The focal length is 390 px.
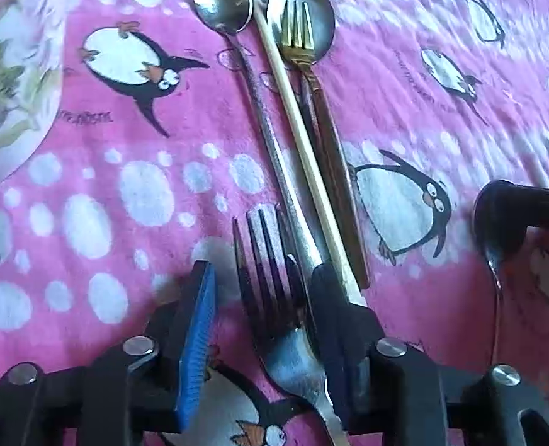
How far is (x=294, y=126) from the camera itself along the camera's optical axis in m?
0.155

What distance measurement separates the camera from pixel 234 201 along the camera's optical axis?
0.136m

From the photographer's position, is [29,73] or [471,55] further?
[471,55]

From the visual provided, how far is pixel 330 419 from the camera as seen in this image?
11.8 cm

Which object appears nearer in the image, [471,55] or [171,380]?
[171,380]

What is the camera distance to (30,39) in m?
0.075

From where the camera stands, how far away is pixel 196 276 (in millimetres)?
111

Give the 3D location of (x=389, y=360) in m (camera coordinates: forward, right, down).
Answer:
(0.077, 0.024, 0.030)

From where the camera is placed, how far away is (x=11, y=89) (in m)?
0.081

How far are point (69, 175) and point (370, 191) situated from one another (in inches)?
4.58

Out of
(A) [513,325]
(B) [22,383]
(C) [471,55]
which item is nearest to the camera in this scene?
(B) [22,383]

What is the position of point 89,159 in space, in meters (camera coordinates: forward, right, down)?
(0.123, -0.064, -0.021)

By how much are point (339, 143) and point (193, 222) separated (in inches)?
2.74

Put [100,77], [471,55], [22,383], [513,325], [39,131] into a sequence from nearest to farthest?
[22,383]
[39,131]
[100,77]
[513,325]
[471,55]

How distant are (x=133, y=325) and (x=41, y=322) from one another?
2.9 cm

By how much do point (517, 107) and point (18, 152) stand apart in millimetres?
298

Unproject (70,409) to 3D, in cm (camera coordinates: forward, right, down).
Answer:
(6.8, -4.2, 4.1)

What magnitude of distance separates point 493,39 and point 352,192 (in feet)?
0.769

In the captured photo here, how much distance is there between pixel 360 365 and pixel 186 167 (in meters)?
0.090

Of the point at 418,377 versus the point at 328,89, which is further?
the point at 328,89

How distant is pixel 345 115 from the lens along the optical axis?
17.0 centimetres

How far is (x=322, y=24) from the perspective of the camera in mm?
181

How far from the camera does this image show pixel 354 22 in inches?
7.91
